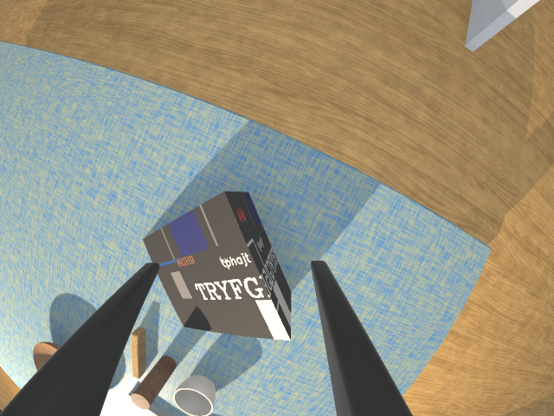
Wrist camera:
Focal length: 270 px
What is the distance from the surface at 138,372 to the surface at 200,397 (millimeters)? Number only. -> 79
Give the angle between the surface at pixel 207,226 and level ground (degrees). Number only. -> 36
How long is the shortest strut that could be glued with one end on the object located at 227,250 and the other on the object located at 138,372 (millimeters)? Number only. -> 50
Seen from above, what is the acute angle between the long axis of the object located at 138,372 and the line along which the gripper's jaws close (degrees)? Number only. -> 76
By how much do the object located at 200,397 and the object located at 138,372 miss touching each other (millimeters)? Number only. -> 51
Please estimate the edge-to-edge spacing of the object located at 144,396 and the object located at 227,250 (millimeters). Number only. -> 50
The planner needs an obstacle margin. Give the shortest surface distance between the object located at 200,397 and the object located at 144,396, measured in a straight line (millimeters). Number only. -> 13
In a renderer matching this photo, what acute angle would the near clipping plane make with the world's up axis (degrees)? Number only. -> 86
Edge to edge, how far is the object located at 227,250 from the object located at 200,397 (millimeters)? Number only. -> 63
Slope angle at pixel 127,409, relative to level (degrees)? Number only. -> 0
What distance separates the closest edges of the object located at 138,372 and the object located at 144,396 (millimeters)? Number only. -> 20
